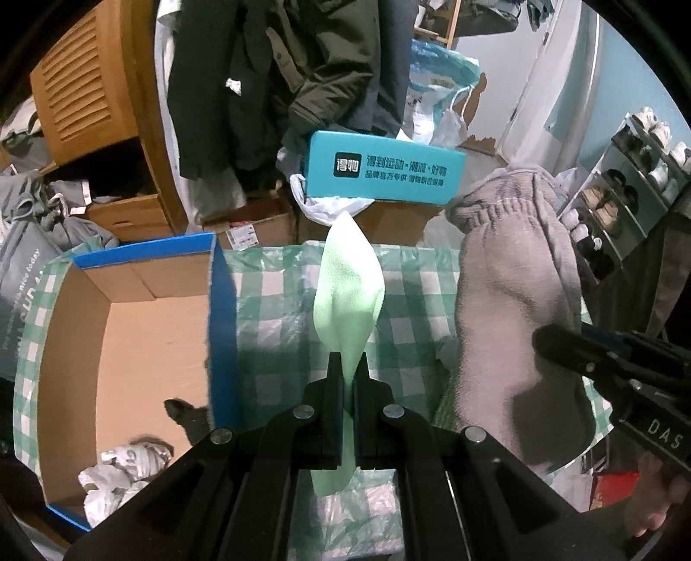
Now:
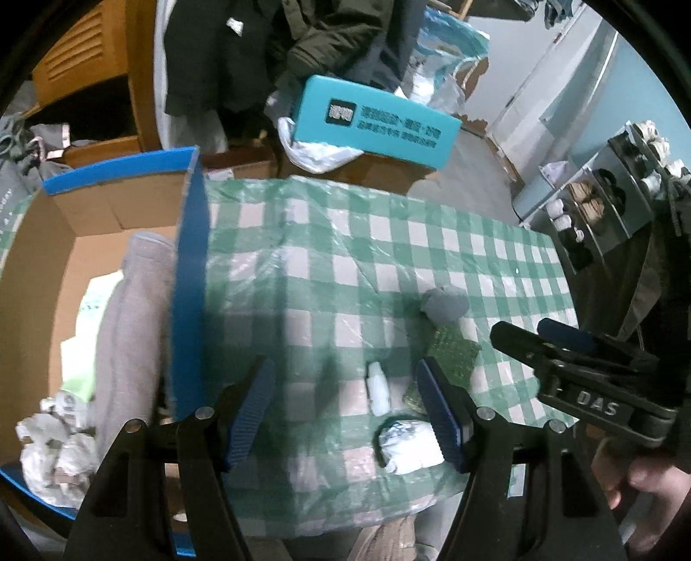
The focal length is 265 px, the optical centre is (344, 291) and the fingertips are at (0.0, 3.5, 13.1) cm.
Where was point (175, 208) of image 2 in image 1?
[203, 282]
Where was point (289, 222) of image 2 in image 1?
[307, 289]
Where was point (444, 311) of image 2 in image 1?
[457, 356]
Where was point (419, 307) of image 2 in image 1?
[434, 355]
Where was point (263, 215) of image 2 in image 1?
[283, 282]
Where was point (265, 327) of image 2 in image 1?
[293, 388]
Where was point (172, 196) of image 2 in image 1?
[198, 272]
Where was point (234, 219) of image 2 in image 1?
[257, 287]
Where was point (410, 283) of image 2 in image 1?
[425, 332]
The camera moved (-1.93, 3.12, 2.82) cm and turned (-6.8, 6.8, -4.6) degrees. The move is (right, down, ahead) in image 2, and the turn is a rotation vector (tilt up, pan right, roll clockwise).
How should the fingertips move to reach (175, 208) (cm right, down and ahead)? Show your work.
Match in image 1: (203, 282)
Lens distortion: too large to triangulate
Depth by eye: about 23.8 cm
Right of the camera: about -18.5 cm
Down from the camera: about -9.1 cm
From the fingertips = (right, down, depth) - fingertips = (-18.5, -9.1, 23.8) - (0.0, 3.5, 13.1) = (-18.5, -12.6, 10.7) cm
Between the fingers? no
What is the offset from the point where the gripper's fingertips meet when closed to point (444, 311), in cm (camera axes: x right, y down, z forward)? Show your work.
Match in image 1: (457, 356)
Lens distortion: too large to triangulate
Depth by eye: about 28.6 cm
Right of the camera: about 11.4 cm
Down from the camera: about 2.3 cm
From the fingertips = (right, down, depth) - fingertips = (11.4, 2.3, 28.6) - (0.0, 3.5, 13.1) = (11.4, -1.2, 15.5) cm
Between the fingers? no
